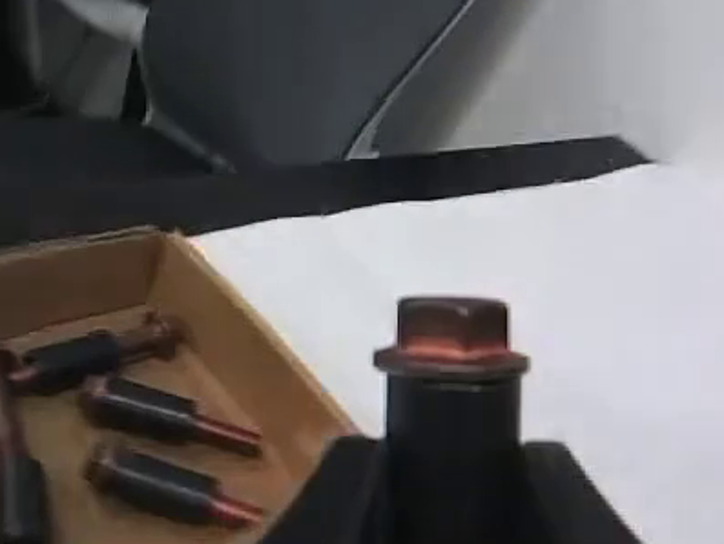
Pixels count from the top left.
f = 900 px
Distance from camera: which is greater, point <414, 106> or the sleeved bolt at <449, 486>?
Point <414, 106>

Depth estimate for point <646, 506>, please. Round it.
Approximately 0.42 meters

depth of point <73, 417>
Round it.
Approximately 0.38 meters

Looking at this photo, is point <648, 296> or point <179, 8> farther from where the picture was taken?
Point <179, 8>

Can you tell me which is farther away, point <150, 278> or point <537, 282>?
Point <537, 282>

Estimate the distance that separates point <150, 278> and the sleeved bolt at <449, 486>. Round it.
Approximately 0.35 meters

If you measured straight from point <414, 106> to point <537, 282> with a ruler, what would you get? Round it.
Approximately 0.50 meters

